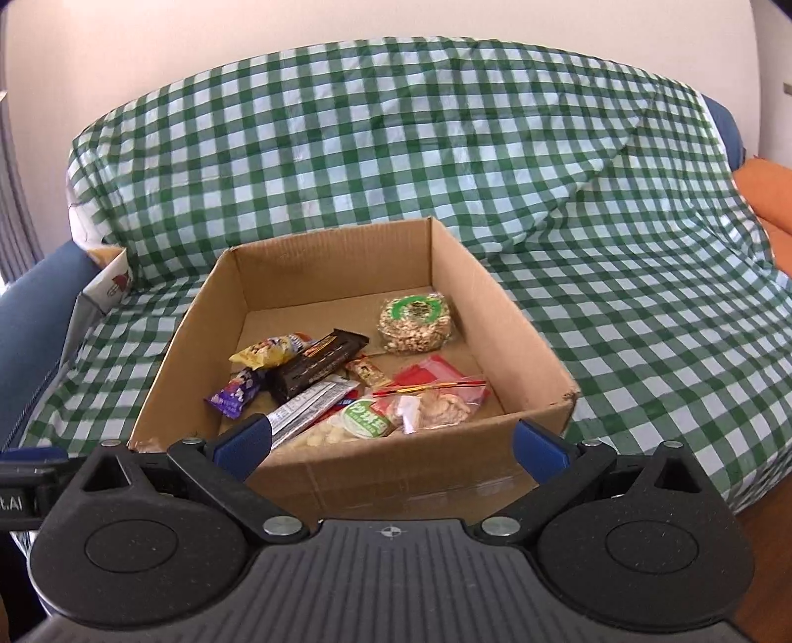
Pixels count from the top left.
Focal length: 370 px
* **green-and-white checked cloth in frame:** yes
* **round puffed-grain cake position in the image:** 416,322
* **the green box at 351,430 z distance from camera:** no green box in this image
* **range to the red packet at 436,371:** 35.9 centimetres
